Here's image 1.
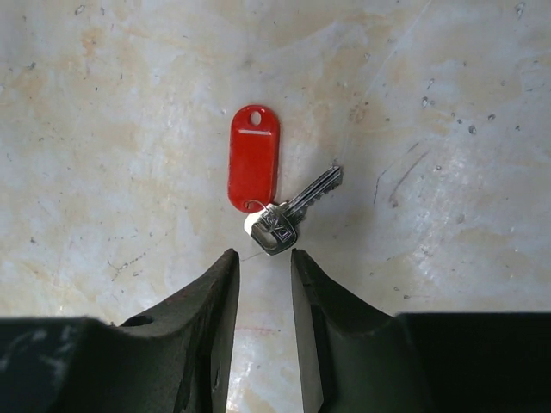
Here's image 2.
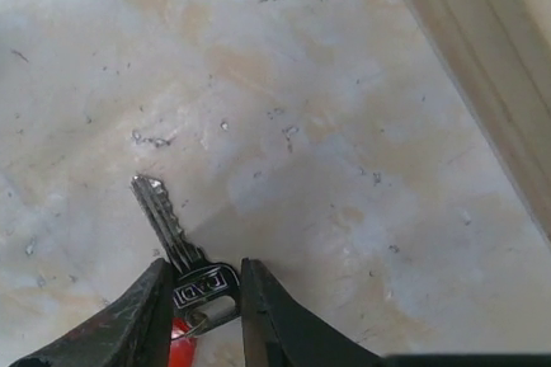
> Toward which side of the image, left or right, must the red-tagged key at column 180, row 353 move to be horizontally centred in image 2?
right
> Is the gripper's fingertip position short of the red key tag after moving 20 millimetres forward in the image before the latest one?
yes
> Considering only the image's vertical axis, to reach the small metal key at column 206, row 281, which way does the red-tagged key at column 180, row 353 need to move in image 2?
up
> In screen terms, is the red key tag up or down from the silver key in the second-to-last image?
up
